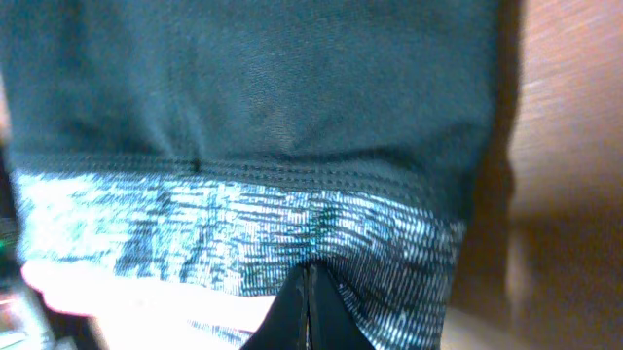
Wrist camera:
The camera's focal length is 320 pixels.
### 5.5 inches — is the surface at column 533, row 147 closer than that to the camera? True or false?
True

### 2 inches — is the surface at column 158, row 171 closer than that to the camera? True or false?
False

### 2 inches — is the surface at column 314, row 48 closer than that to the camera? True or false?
False

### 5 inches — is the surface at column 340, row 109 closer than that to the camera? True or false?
True

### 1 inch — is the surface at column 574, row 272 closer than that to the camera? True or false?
False

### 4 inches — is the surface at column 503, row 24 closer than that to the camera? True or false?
True

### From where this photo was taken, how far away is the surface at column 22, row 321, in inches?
10.1 inches

